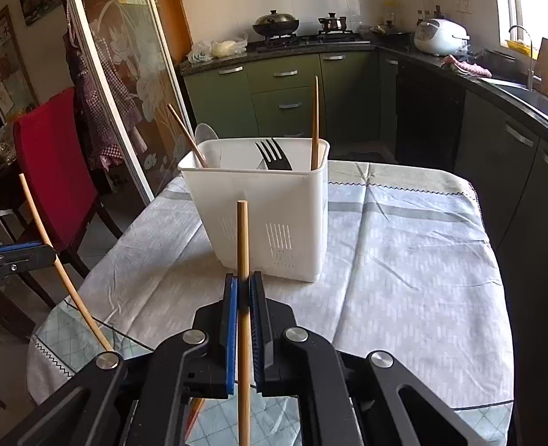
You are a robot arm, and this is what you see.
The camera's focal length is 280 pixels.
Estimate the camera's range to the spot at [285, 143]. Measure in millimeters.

277 mm

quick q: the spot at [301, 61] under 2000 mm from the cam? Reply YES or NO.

YES

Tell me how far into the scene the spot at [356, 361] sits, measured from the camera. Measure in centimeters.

7.4 cm

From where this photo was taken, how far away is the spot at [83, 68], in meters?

0.824 m

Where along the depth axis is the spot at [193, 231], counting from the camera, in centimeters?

43.3 cm

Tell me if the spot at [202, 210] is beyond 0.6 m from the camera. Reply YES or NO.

NO

